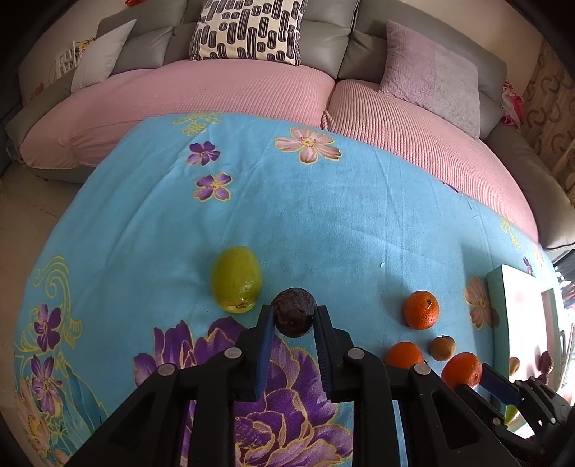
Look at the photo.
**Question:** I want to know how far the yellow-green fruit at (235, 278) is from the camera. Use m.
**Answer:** 0.145 metres

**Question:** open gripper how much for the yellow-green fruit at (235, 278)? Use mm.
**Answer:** 37 millimetres

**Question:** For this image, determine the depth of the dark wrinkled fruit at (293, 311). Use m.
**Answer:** 0.129 metres

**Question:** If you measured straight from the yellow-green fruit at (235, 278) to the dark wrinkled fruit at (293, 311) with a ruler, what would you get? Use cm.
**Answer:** 4.6 centimetres

